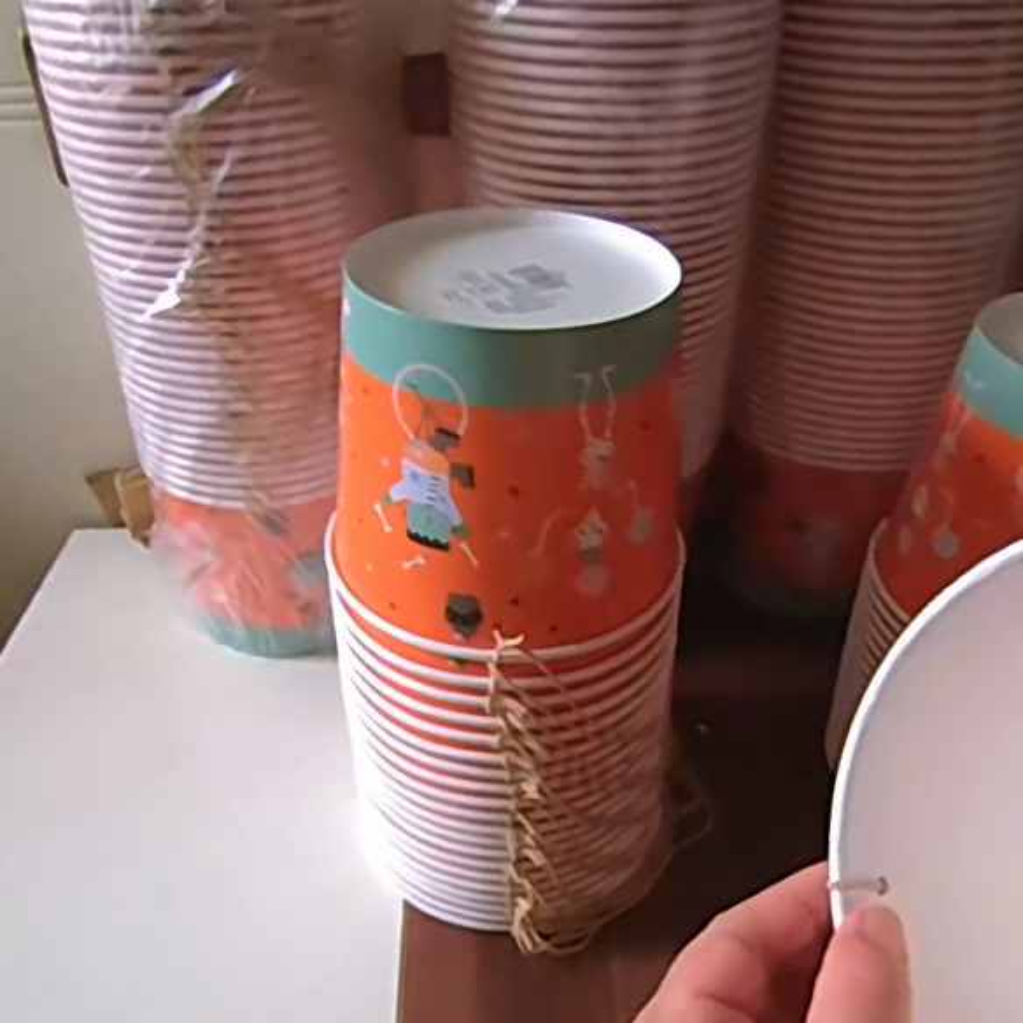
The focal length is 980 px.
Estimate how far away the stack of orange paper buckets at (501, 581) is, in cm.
45.4
